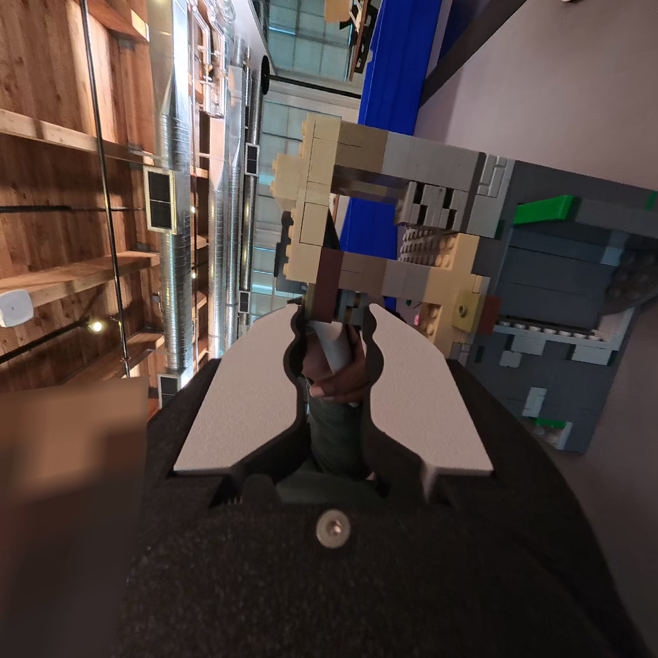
How far back from the lens is the point at (619, 258)? Tell me briefly.
Answer:
0.135 m.
Which one is less deep in the scene, the point at (323, 456) or the point at (595, 78)? Tell me briefly.
Answer:
the point at (595, 78)
What's the depth to the point at (161, 79)? Tell me briefly.
Answer:
3.067 m from the camera.
Of the point at (363, 34) and the point at (617, 132), which has the smaller depth? Tell me briefly.
Answer:
The point at (617, 132), it seems.
How far does the point at (224, 58) lie from the point of view of this shot? Tell me briefly.
Answer:
About 4.726 m.
How far from the point at (323, 456) is the point at (363, 34)? Tell me briefly.
Answer:
Approximately 3.831 m.
